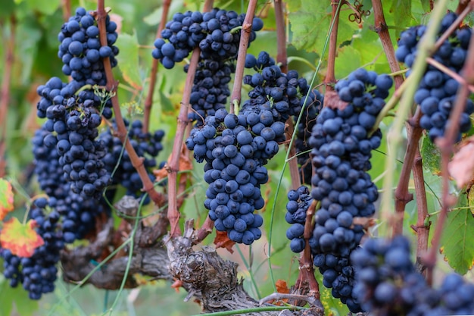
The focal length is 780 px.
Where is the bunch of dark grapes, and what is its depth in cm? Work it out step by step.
Pixel: (345, 176)
Endpoints: (334, 294), (359, 69)
Span in pixels = √((359 - 334)² + (294 - 69)²) = 226 px
Real span ≈ 17.9 cm
Distance = focal length × real span / span in pixels = 780 × 17.9 / 226 = 61.8 cm
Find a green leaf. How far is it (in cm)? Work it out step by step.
Pixel: (129, 59)
Endpoints: (125, 34), (135, 88)
Span in pixels = √((135 - 125)² + (88 - 34)²) = 55 px
Real span ≈ 7.1 cm
Distance = focal length × real span / span in pixels = 780 × 7.1 / 55 = 100.7 cm
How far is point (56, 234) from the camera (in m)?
0.957
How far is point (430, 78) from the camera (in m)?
0.588
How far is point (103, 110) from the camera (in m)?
0.845
